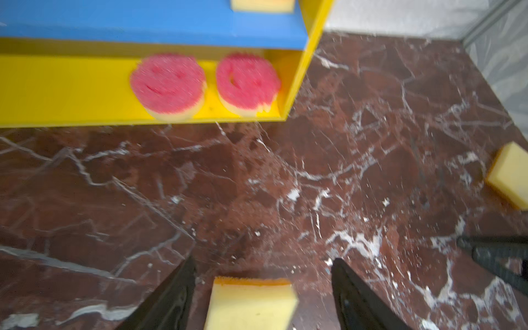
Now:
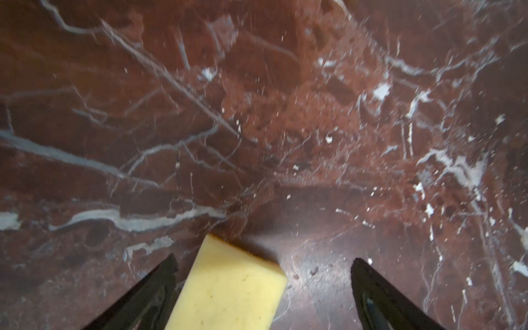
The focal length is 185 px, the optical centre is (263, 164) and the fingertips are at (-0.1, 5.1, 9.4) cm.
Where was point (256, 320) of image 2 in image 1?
out of view
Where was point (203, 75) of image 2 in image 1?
[172, 201]
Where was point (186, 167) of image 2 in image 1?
[155, 266]
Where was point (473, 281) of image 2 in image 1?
out of view
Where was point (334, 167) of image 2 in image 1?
[262, 254]
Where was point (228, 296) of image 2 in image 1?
out of view
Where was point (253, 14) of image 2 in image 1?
[206, 159]
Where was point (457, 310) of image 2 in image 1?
out of view
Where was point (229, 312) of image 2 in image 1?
out of view
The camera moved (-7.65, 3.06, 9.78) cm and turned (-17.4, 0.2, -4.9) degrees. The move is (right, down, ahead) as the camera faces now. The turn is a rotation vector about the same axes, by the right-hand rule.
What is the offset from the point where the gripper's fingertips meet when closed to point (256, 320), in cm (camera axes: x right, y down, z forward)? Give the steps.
In image 1: out of view, so can't triangulate
Depth ≈ 13.9 cm
Right of the camera ≈ -0.5 cm
Down from the camera ≈ 11.0 cm
From the fingertips = (right, down, depth) − fingertips = (-0.5, 11.0, 13.9) − (-0.1, 5.1, 9.4) = (-0.4, 5.9, 4.5) cm
Between the fingers? no
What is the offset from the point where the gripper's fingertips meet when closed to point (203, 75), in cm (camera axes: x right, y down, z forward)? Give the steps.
In image 1: (172, 201)
Lens distortion: small, but non-square pixels can throw off triangulation
Depth ≈ 16.2 cm
Right of the camera ≈ -5.2 cm
Down from the camera ≈ -7.3 cm
From the fingertips = (right, down, depth) − fingertips = (-5.2, -7.3, 16.2) − (-0.1, 5.1, 9.4) = (-5.1, -12.4, 6.8) cm
Between the fingers? no
